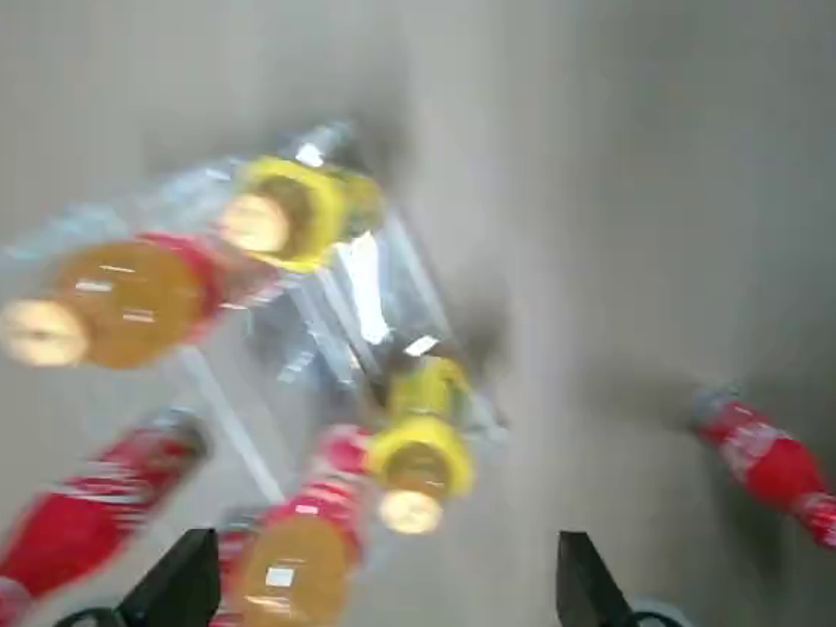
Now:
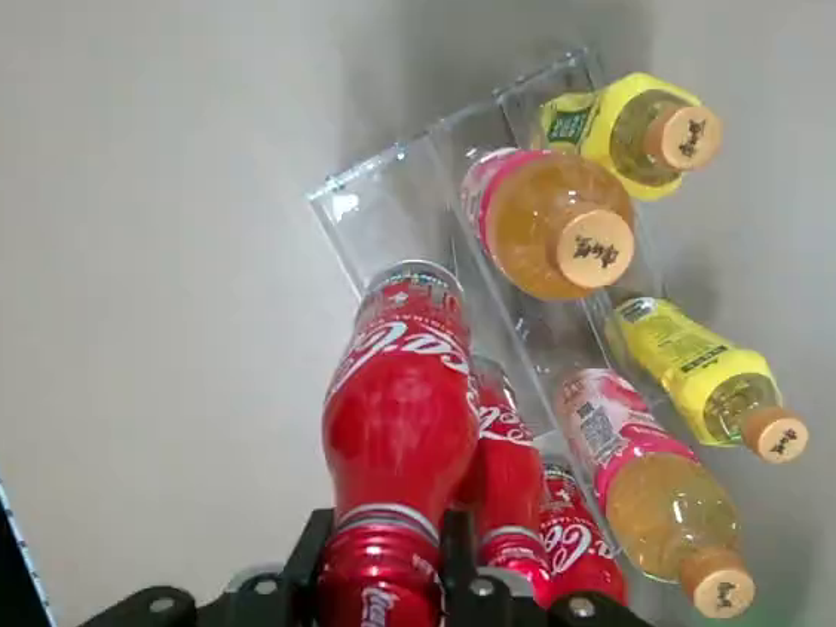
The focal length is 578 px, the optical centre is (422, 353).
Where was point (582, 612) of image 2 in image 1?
on the gripper
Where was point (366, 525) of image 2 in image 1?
moved
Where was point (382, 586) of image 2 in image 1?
moved
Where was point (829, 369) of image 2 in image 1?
[653, 429]
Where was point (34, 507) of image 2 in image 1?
out of view
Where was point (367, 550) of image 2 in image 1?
moved
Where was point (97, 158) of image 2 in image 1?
out of view
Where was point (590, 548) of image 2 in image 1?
hidden
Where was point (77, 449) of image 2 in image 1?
out of view
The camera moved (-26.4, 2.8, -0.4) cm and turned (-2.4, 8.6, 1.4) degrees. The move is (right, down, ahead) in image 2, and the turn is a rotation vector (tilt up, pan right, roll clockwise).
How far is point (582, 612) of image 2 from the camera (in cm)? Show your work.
Same point in image 1: it moves with the camera, so can't triangulate
Depth: about 9.9 cm
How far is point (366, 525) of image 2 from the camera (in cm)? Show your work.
Same point in image 1: it moved, so can't triangulate
Depth: about 13.1 cm
